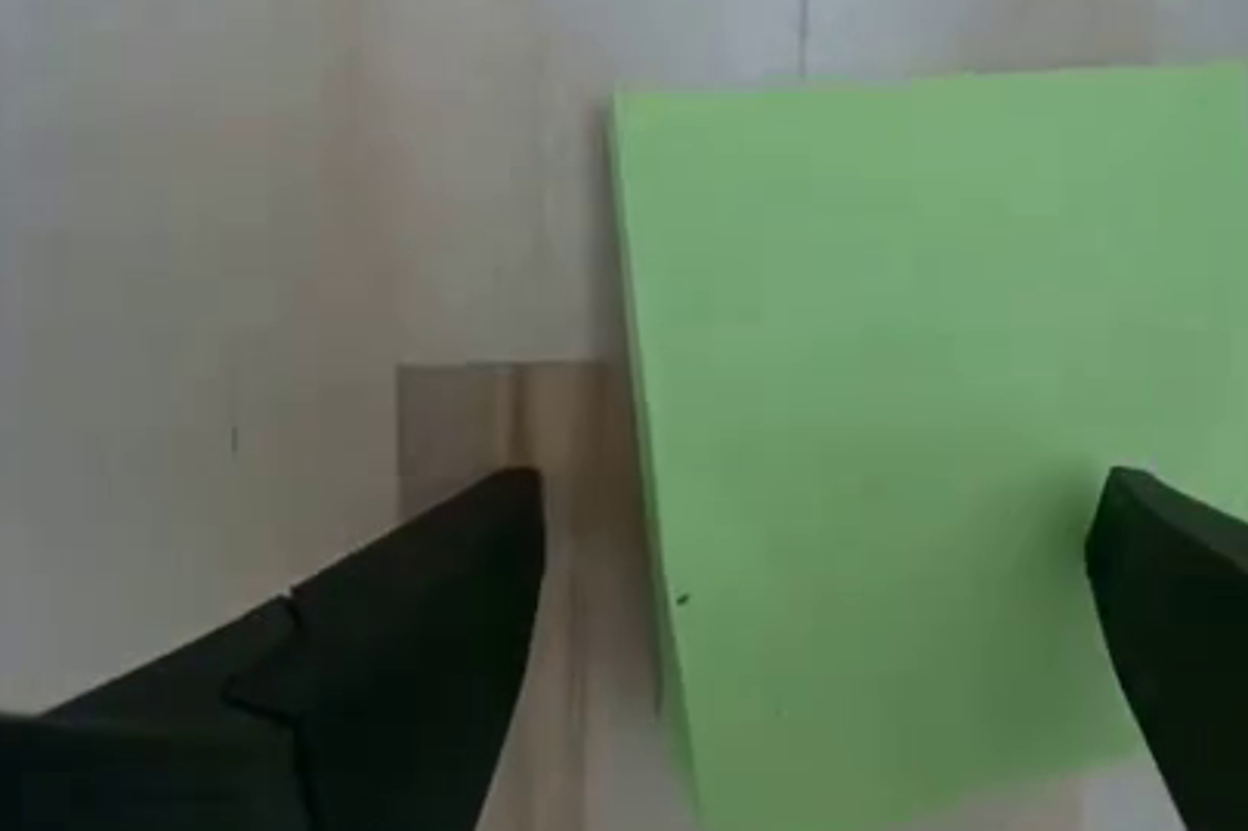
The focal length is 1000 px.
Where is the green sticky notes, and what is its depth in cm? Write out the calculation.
Position in the image: (946, 437)
Edges: (929, 83), (984, 785)
Span in the image = sqrt((984 - 929)**2 + (785 - 83)**2) = 704 px
Actual span ~ 7.7 cm
Distance from the camera = focal length * actual span / span in the image = 1000 * 7.7 / 704 = 10.9 cm
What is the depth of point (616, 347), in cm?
10.5
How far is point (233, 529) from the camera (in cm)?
9.6
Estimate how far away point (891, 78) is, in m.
0.109
